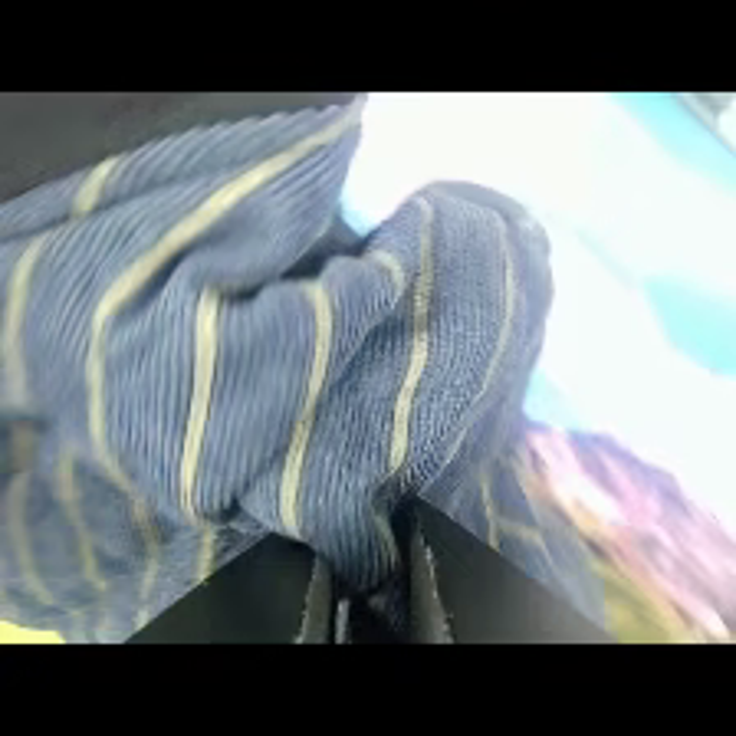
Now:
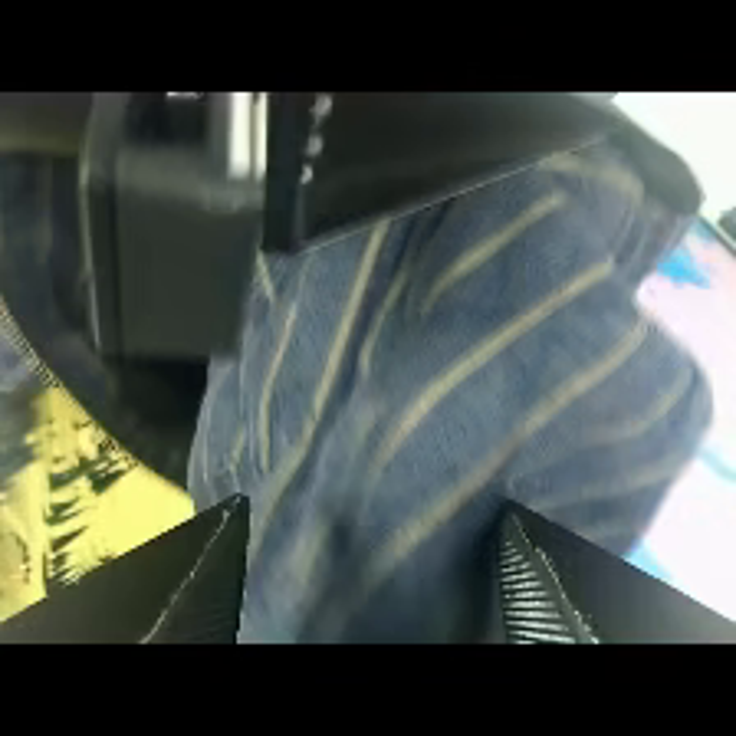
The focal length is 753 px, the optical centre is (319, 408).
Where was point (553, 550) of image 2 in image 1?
on the gripper
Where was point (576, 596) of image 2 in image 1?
on the gripper
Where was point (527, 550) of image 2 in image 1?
on the gripper
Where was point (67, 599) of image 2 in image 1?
on the gripper
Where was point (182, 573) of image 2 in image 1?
on the gripper
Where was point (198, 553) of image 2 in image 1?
on the gripper
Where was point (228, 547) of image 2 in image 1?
on the gripper
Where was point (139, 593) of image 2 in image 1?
on the gripper
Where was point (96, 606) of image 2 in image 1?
on the gripper
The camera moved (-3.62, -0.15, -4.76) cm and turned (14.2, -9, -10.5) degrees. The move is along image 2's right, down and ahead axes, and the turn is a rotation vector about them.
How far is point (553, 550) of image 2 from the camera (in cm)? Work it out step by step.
Same point in image 1: it moves with the camera, so can't triangulate
Estimated depth ≈ 13.8 cm
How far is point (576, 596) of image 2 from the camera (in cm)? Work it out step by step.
Same point in image 1: it moves with the camera, so can't triangulate
Estimated depth ≈ 12.4 cm
